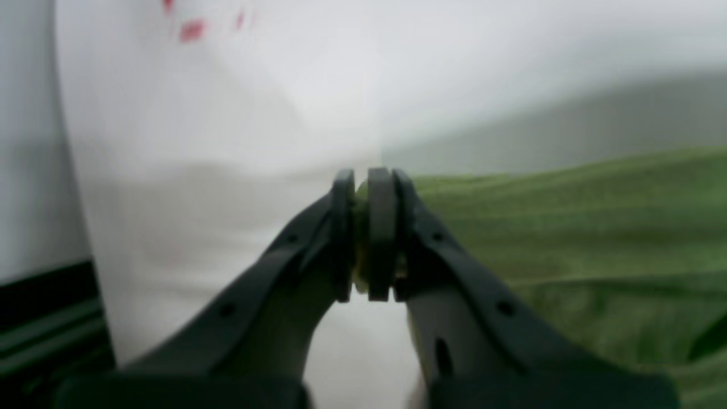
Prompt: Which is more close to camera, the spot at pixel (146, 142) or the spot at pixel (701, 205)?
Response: spot at pixel (701, 205)

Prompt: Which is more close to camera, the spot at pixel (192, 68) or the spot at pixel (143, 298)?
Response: spot at pixel (192, 68)

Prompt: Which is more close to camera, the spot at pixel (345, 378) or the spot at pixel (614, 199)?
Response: spot at pixel (614, 199)

